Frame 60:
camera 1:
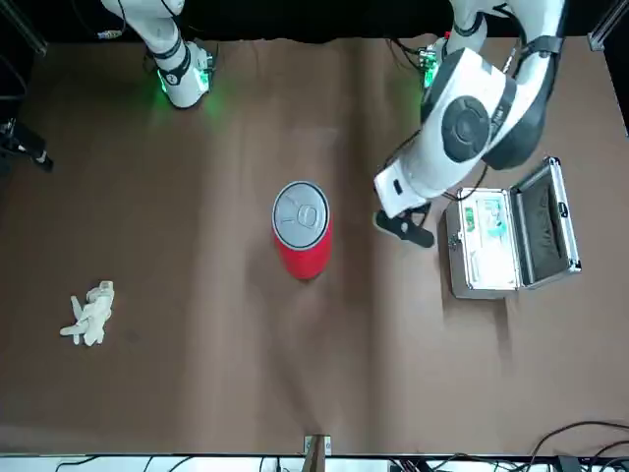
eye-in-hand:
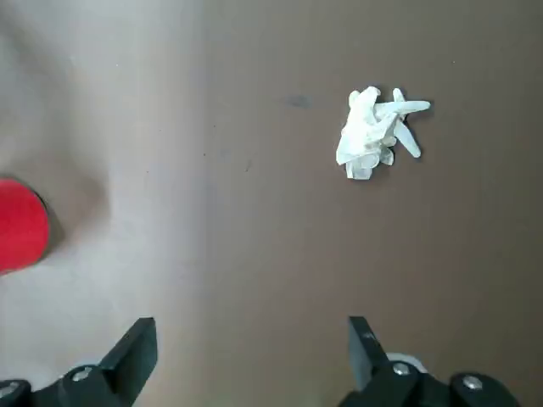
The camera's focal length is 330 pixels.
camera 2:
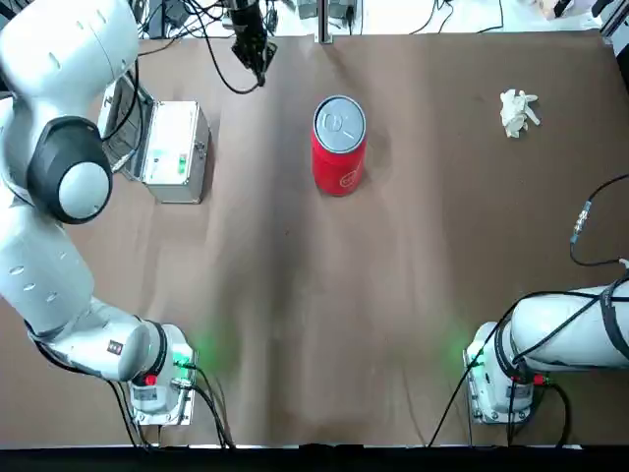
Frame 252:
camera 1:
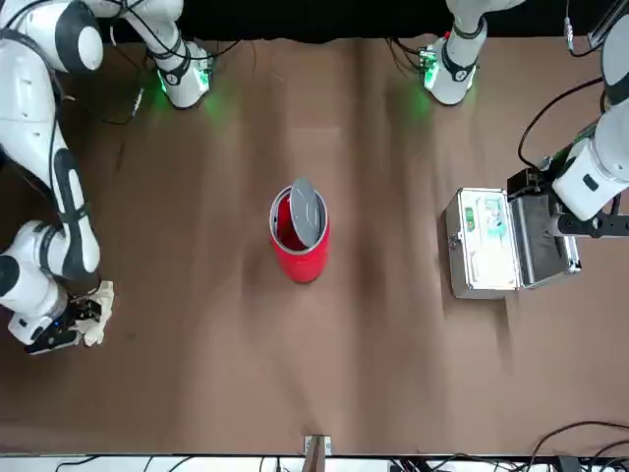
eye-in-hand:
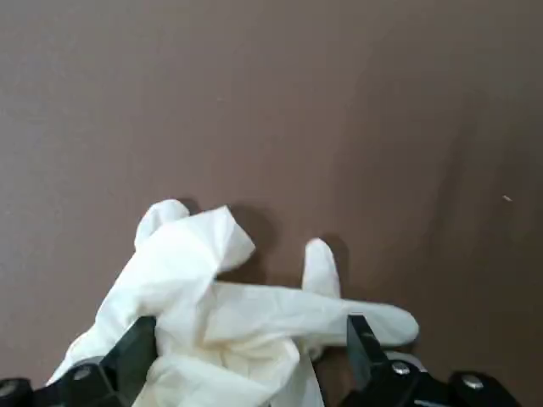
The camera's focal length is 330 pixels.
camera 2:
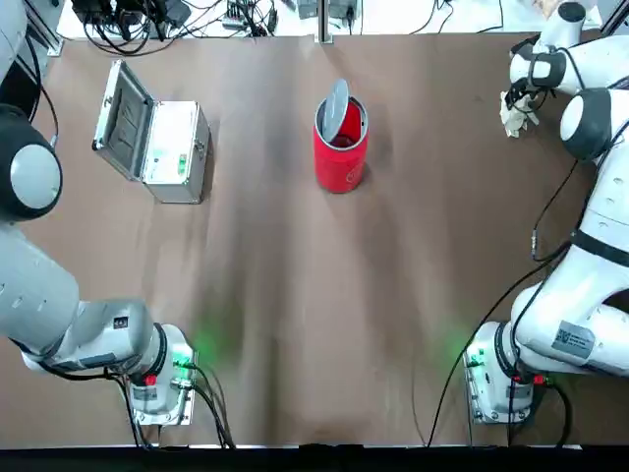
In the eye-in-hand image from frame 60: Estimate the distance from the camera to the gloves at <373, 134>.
~0.556 meters
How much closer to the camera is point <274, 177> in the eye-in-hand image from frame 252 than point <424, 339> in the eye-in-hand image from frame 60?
0.467 meters
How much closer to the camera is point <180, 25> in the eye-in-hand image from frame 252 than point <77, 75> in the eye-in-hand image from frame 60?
0.472 meters
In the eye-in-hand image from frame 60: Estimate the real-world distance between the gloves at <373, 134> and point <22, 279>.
~0.740 meters
